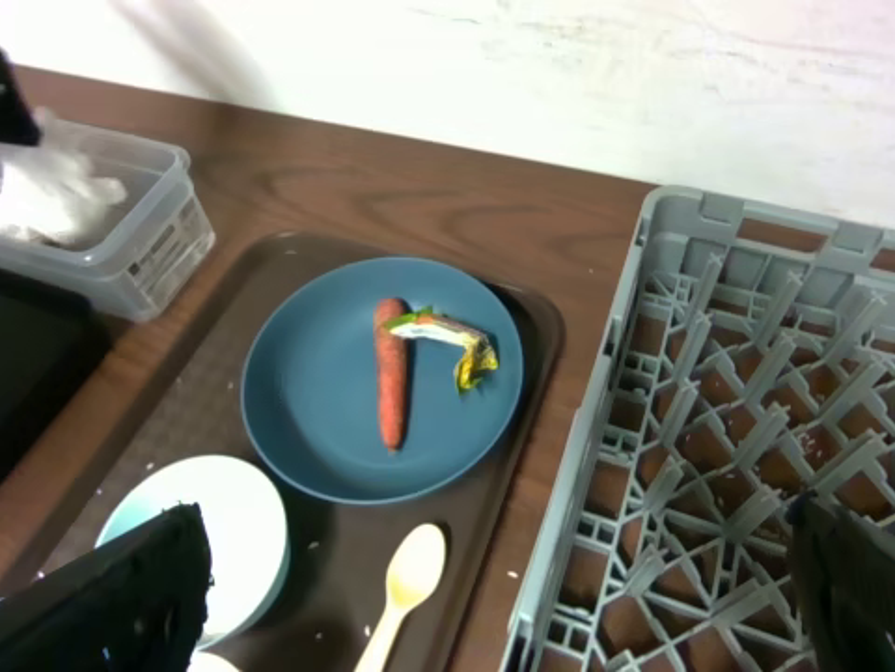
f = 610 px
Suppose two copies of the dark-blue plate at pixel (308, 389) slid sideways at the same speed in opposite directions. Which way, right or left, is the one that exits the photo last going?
right

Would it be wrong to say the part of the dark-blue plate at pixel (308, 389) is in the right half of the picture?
yes

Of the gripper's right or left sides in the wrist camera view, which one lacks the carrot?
right

